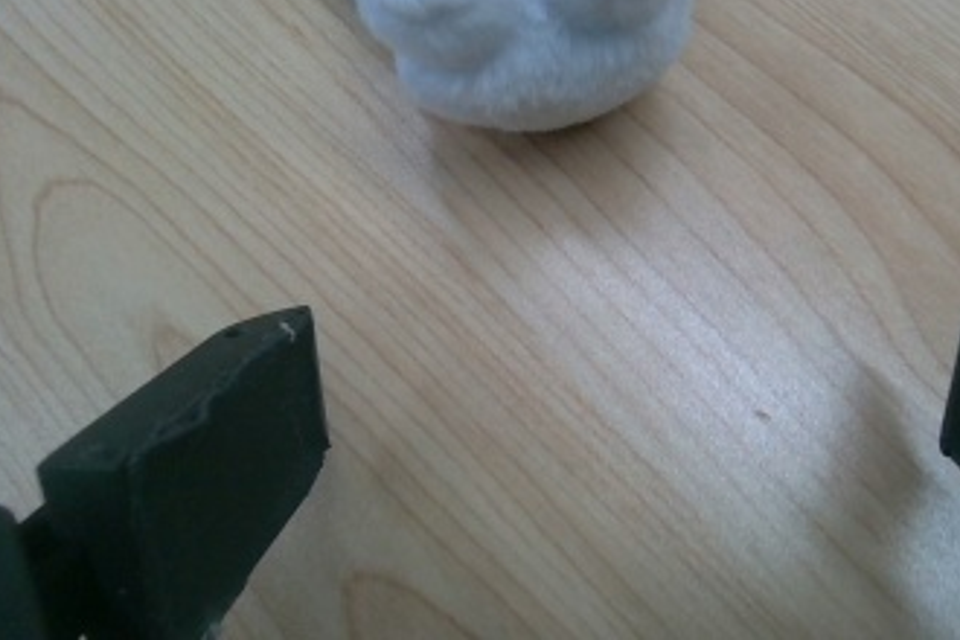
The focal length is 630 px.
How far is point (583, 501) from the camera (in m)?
0.103
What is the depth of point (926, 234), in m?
0.117
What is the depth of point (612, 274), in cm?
11.6
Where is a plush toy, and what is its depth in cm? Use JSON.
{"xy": [530, 30], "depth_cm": 9.2}
